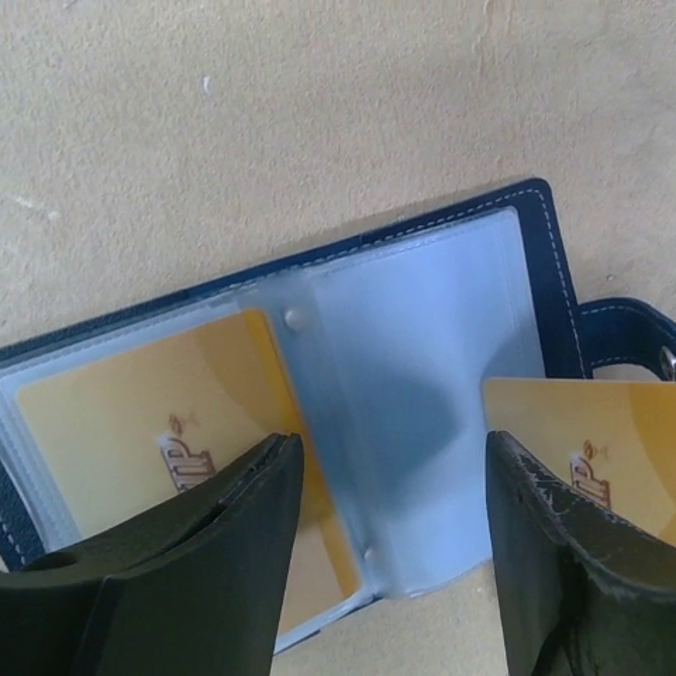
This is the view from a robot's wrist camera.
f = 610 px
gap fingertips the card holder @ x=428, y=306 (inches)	1.5
